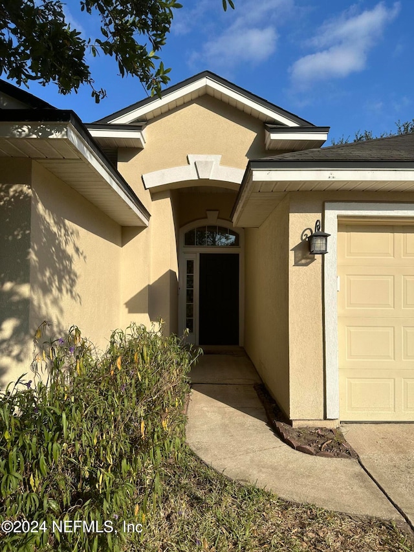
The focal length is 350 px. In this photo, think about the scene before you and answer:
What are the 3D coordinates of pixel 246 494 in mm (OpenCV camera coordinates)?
(323, 1797, 2895)

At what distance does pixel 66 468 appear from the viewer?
2223 millimetres

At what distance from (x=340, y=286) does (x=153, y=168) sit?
175 inches

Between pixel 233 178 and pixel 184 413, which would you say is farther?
pixel 233 178

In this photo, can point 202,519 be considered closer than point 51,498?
No

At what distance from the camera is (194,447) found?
384 centimetres

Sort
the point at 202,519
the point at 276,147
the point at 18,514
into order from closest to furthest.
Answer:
the point at 18,514
the point at 202,519
the point at 276,147

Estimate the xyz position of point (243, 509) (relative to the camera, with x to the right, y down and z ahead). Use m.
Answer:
(0.28, 1.79, 2.70)

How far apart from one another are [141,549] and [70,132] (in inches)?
118

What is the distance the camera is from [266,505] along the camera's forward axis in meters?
2.78

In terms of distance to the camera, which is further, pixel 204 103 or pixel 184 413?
pixel 204 103

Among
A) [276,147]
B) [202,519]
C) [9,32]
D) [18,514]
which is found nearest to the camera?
[18,514]

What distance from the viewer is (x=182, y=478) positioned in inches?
120

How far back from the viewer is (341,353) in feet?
14.7

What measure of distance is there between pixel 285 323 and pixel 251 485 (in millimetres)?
2071

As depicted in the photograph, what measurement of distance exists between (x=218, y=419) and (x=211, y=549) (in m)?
2.44

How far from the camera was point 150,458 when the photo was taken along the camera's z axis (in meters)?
2.65

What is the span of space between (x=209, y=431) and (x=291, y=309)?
5.94 ft

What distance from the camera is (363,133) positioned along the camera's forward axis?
81.5 feet

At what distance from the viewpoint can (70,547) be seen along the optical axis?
6.40 ft

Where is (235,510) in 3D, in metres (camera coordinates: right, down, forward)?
(0.22, 1.79, 2.68)

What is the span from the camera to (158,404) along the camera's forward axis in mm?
2980

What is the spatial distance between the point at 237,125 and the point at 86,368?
238 inches
